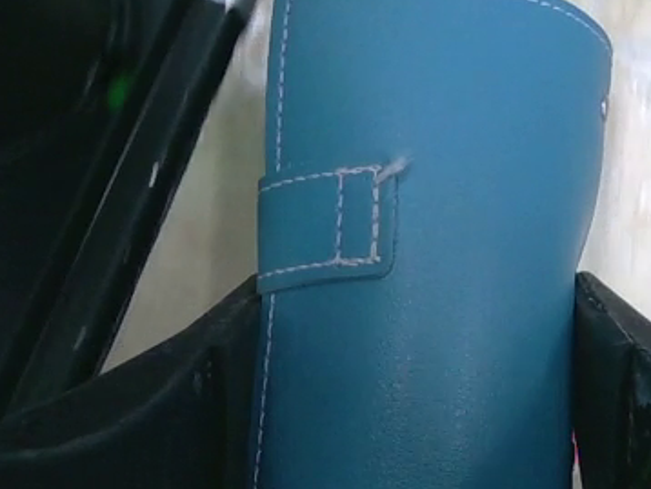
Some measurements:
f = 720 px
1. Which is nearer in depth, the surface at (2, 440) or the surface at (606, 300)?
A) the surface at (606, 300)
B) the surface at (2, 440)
B) the surface at (2, 440)
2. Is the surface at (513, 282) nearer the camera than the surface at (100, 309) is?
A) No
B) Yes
B) Yes
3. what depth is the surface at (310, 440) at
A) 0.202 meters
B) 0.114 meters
B) 0.114 meters
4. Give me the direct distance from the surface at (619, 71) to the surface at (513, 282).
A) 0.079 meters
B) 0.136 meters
A) 0.079 meters
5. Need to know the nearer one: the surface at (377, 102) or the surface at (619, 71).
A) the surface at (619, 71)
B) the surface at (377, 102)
B) the surface at (377, 102)
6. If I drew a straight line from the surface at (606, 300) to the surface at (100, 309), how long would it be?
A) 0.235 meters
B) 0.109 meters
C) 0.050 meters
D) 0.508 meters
B) 0.109 meters
